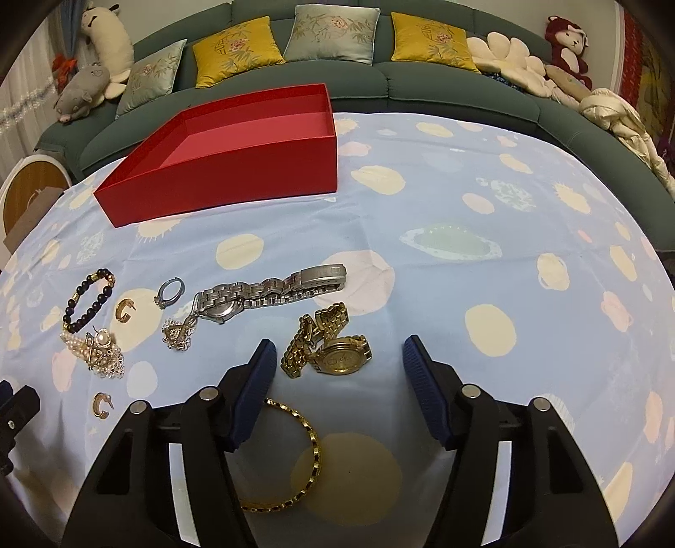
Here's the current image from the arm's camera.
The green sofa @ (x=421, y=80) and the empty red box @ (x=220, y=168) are 88 centimetres apart.
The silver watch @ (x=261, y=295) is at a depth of 14 centimetres.
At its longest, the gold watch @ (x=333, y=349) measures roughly 3 centimetres.
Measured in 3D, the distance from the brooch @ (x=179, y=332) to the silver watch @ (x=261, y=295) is 6 centimetres.
